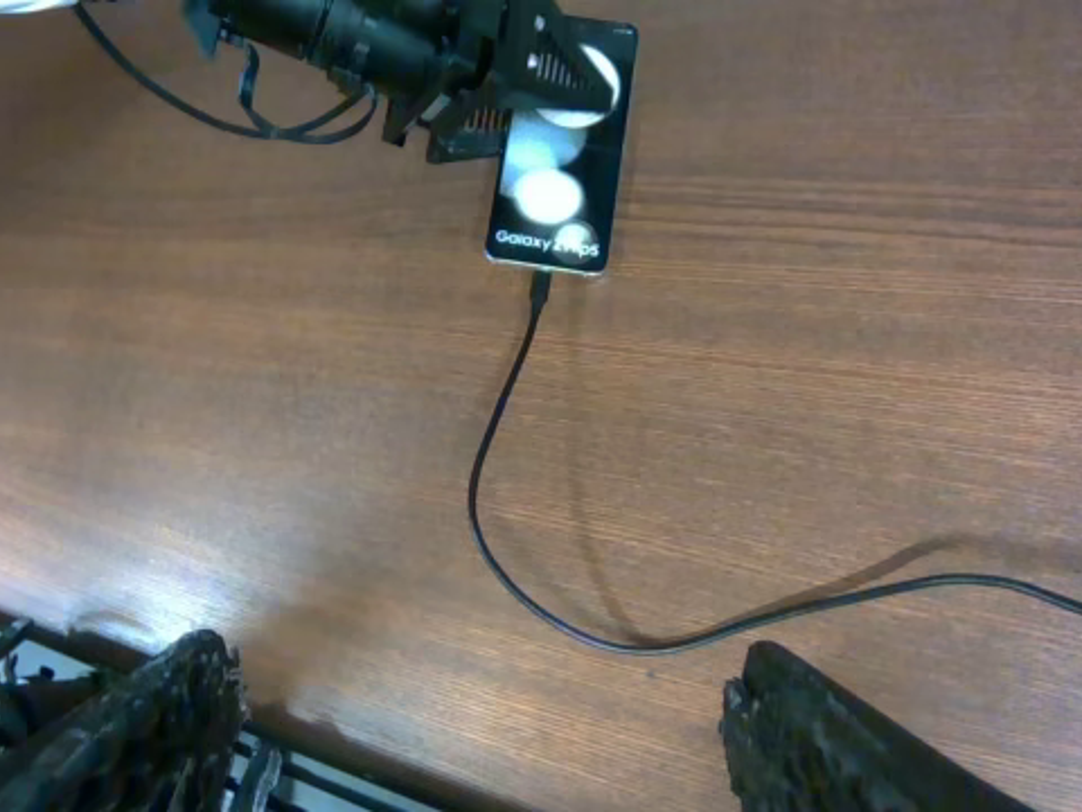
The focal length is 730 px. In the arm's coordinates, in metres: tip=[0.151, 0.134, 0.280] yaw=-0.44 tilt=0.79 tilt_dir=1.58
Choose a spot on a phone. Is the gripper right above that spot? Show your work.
Phone: at (553, 210)
Going straight down, the gripper lands at: (731, 621)
Gap right in the picture ~ -0.083 m
Gap up in the picture ~ 0.234 m
Picture right, in the arm's axes = (cos(yaw), sin(yaw)) = (cos(-0.44), sin(-0.44)) = (0.905, -0.426)
Picture up, in the arm's axes = (-sin(yaw), cos(yaw)) = (0.426, 0.905)
Move = gap right * picture right + gap up * picture up = -0.083 * (0.905, -0.426) + 0.234 * (0.426, 0.905) = (0.025, 0.247) m
Goal = tip + move = (0.151, 0.134) + (0.025, 0.247) = (0.176, 0.381) m
Length of the move = sqrt(0.025**2 + 0.247**2) = 0.248 m
Lined up (within 0.02 m)? 0.248 >= 0.02, so no
